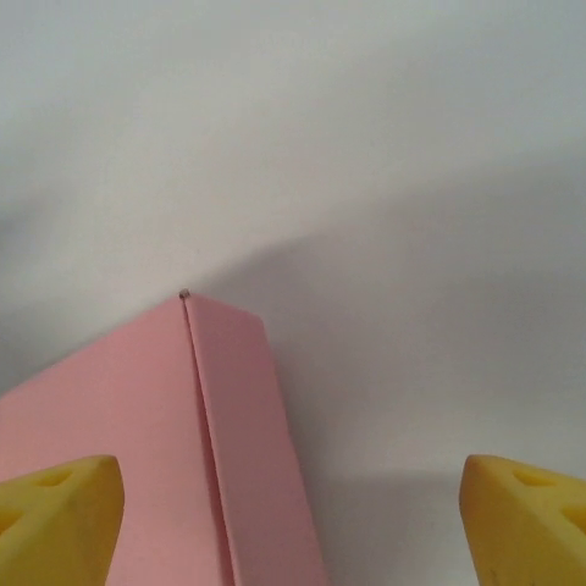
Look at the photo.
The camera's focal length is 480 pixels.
Give the distance from the end effector fingertips to the box near (180, 452). Answer in inches. Digits only.
=> 2.4
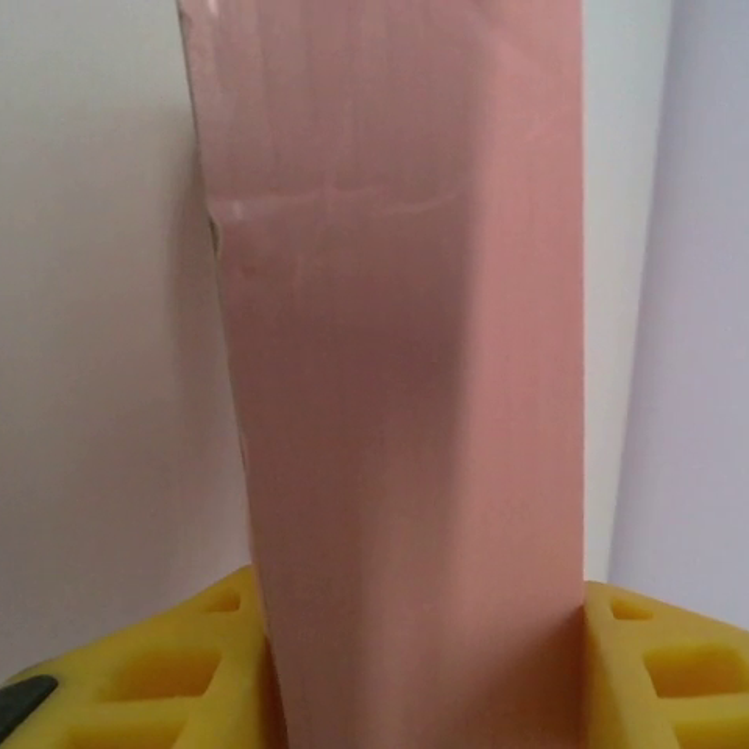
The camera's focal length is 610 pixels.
Give the distance from the end effector fingertips to the paper box near (398, 390). Answer in inches. Digits only.
=> 1.8
